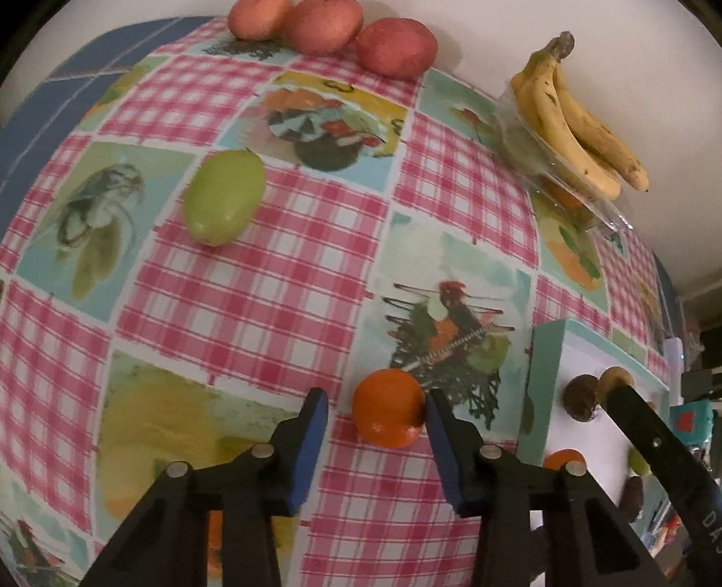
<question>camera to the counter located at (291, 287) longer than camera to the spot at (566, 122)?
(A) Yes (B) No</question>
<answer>B</answer>
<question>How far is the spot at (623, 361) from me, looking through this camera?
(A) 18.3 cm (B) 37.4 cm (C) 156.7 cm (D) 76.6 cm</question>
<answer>A</answer>
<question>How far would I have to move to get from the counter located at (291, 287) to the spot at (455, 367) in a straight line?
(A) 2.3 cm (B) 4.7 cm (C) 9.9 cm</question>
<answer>C</answer>
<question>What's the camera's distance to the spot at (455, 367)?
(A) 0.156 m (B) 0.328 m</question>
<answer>A</answer>
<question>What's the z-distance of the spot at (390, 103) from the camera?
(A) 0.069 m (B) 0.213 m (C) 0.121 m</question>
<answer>B</answer>
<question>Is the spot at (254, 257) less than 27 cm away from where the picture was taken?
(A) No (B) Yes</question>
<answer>B</answer>
